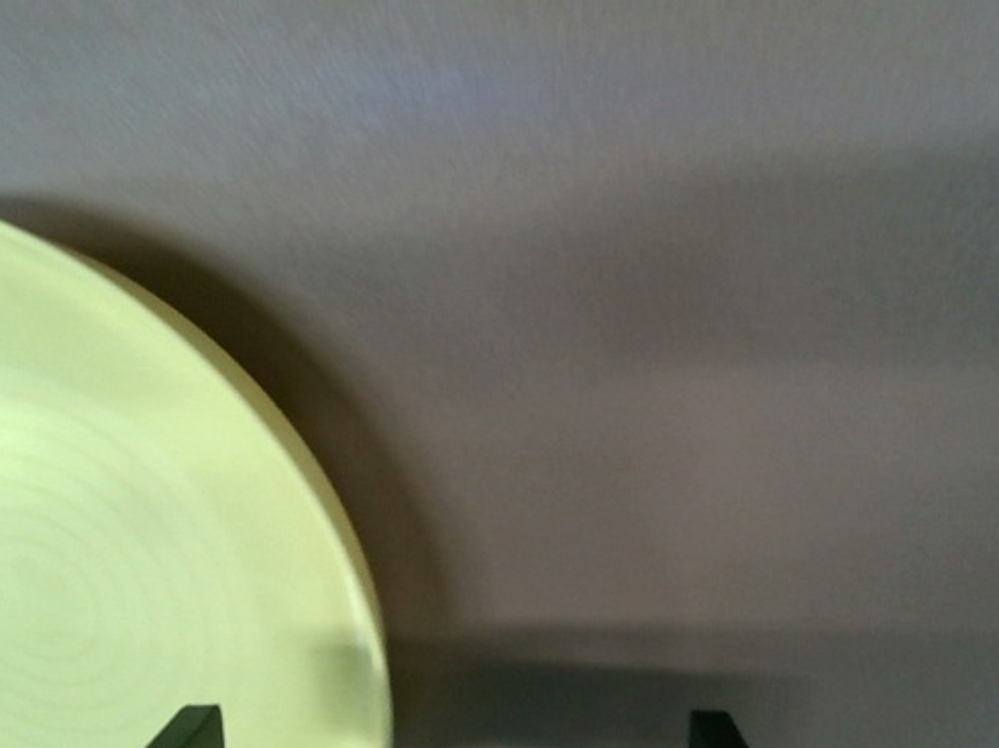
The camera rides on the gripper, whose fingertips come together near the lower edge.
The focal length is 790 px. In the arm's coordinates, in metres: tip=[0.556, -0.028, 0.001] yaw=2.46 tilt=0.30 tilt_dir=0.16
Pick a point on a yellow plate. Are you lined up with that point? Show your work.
Yellow plate: pixel (107, 541)
Where the gripper would land: (471, 712)
Error right in the image ~ -0.077 m
Error up in the image ~ 0.036 m
Image right, in the arm's axes = (cos(yaw), sin(yaw)) = (cos(2.46), sin(2.46)) = (-0.777, 0.630)
Image up, in the arm's axes = (-sin(yaw), cos(yaw)) = (-0.630, -0.777)
Move = error right * image right + error up * image up = -0.077 * (-0.777, 0.630) + 0.036 * (-0.630, -0.777) = (0.037, -0.076) m
Goal = tip + move = (0.556, -0.028) + (0.037, -0.076) = (0.593, -0.104) m
Distance to move = sqrt(0.037**2 + (-0.076)**2) = 0.085 m
Lined up (within 0.02 m)? 0.085 >= 0.02, so no
